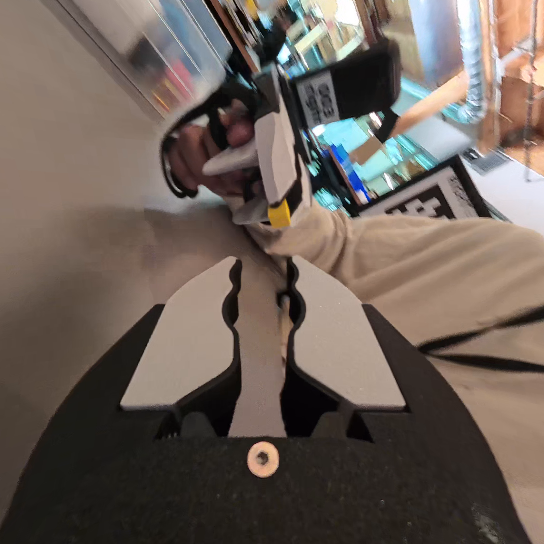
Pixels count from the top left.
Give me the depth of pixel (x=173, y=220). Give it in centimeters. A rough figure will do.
Estimated at 27 centimeters.
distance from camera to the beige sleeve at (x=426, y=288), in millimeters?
About 415 millimeters.
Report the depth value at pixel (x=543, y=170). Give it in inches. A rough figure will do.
Maybe 140 inches.
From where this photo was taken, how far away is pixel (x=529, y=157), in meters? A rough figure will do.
Its depth is about 3.39 meters.
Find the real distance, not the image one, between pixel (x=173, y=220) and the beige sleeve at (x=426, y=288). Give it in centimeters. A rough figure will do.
It comes to 39 centimeters.
